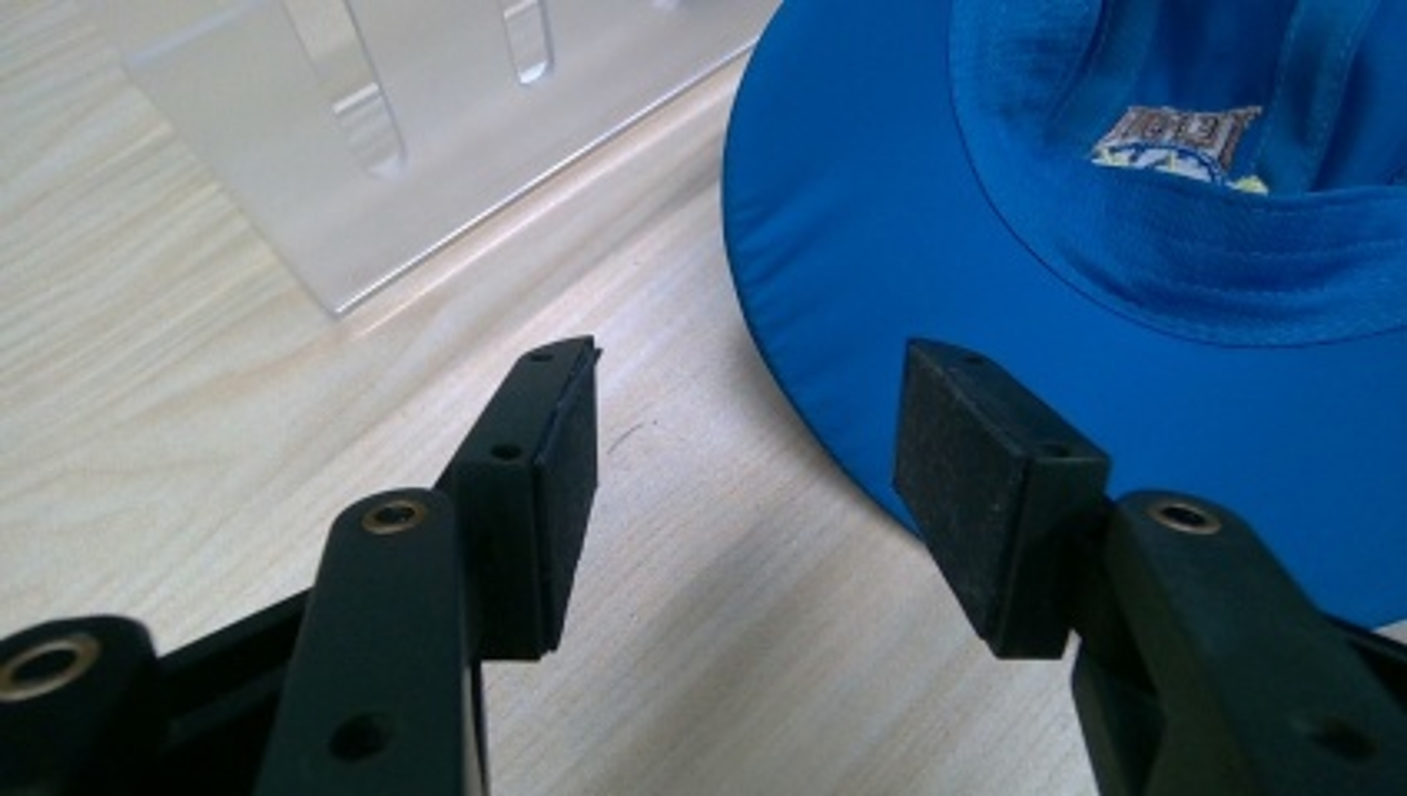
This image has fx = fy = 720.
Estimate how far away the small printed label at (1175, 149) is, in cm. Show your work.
Real span ≈ 3.0 cm
Opposite edges: (1096, 149), (1236, 149)
Span in pixels = 1236 - 1096 = 140 px
Distance from the camera = focal length × real span / span in pixels = 720 × 3.0 / 140 = 15.4 cm
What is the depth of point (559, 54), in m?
0.161
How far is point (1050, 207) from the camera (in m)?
0.157
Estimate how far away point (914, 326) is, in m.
0.142
